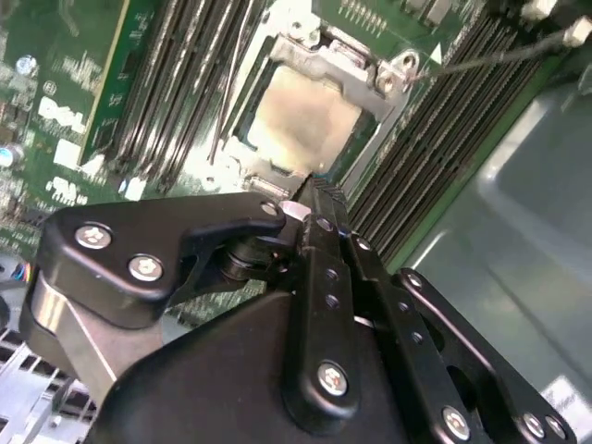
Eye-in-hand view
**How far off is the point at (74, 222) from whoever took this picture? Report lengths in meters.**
0.072 meters.

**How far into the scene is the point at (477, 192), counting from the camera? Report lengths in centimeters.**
18.7 centimeters.

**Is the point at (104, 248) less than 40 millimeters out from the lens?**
Nope.

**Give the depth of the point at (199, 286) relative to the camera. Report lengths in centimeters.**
10.5 centimeters.

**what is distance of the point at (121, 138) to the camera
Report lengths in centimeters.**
17.5 centimeters.

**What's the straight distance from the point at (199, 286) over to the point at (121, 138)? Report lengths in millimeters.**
107 millimeters.

